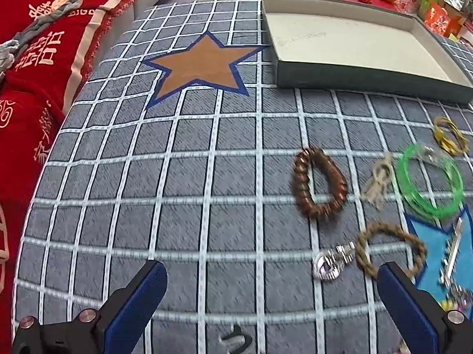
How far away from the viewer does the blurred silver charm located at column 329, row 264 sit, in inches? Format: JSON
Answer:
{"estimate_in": 6.6}
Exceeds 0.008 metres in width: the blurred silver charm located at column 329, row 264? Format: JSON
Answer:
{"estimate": true}
